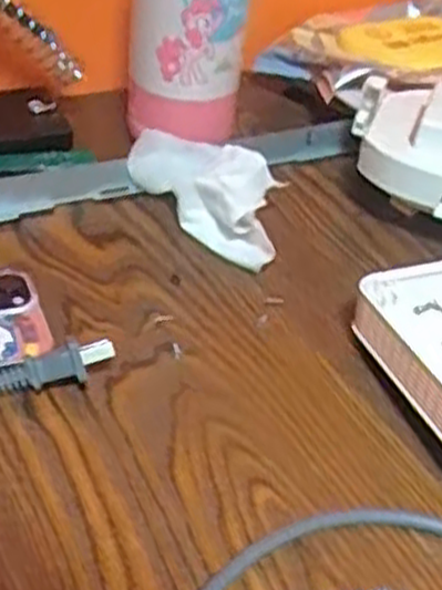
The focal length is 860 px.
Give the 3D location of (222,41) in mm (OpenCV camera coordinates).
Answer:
(0, -139, 485)

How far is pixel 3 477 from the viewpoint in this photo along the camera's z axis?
0.342 m

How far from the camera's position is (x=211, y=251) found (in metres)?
0.473

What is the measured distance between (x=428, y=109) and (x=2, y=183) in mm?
237

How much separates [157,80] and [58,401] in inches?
8.18

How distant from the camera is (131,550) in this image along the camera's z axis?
0.326m

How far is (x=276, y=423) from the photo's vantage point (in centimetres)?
38.9

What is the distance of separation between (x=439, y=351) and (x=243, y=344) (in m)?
0.093

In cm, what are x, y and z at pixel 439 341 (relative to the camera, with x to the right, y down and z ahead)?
(10.4, 2.3, 41.3)

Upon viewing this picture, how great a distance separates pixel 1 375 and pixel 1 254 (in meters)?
0.101

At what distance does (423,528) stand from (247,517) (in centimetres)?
7.3

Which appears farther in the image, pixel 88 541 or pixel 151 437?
pixel 151 437

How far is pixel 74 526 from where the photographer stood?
0.331m

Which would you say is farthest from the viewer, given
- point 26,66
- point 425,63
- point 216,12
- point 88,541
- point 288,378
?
point 425,63

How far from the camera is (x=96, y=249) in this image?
1.514ft

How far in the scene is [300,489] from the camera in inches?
14.22

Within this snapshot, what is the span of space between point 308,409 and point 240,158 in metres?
0.159

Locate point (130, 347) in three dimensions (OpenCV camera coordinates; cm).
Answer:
(-4.3, 2.5, 40.7)

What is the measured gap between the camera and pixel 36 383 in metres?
0.372

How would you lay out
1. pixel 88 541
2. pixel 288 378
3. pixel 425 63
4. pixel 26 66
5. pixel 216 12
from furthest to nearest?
pixel 425 63, pixel 26 66, pixel 216 12, pixel 288 378, pixel 88 541

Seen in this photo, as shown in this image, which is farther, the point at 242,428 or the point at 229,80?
the point at 229,80

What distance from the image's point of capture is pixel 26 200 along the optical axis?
0.475 meters

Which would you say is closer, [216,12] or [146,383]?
[146,383]
